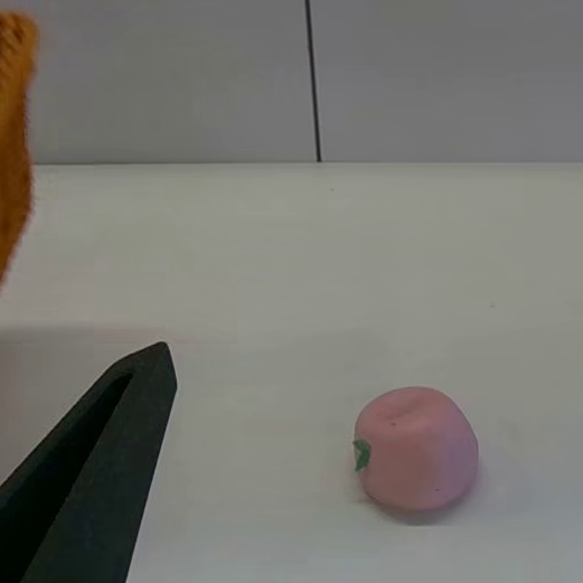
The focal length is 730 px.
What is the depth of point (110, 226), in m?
0.603
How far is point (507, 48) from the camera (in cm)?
60.9
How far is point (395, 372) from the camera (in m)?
0.439
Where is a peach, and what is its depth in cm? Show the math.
Location: (417, 448)
Edges: (415, 387), (415, 510)
Apparent size = 510 − 387 = 123 px
Physical size ≈ 5.7 cm
Distance from the camera = focal length × physical size / apparent size = 730 × 5.7 / 123 = 33.8 cm
